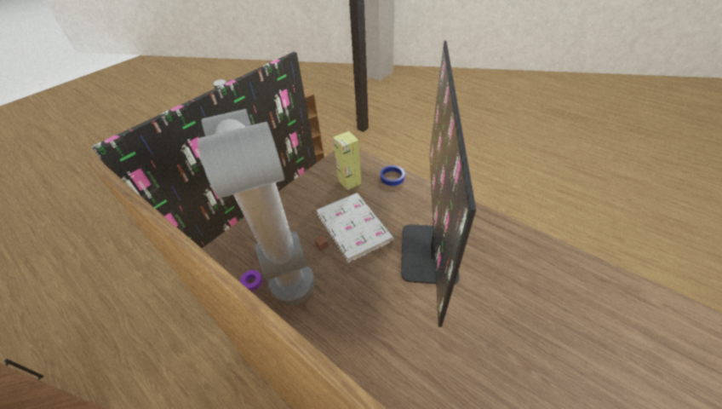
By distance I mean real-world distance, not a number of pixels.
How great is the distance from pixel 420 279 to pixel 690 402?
649mm

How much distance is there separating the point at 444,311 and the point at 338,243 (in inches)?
18.43

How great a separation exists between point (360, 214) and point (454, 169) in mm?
573

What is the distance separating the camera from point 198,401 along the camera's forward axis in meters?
1.51

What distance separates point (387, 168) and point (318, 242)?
43.9 centimetres

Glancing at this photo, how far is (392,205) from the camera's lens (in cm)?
121.1

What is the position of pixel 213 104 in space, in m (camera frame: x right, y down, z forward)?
(-0.514, -0.348, 1.171)

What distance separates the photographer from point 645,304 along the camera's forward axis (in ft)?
2.99

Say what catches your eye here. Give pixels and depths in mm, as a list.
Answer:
- box [347,159]: 1182 mm
- monitor [445,199]: 714 mm

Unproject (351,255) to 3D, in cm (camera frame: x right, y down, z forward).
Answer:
(-3.0, 15.7, 104.1)

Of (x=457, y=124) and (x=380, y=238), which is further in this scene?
(x=380, y=238)

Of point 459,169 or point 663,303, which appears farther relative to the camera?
point 663,303

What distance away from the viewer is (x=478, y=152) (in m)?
2.65

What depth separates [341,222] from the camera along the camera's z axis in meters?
1.14

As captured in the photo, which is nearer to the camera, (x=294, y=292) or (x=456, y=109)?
(x=456, y=109)

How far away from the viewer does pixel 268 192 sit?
606mm

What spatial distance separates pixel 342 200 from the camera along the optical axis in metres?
1.21

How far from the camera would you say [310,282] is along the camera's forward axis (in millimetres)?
966
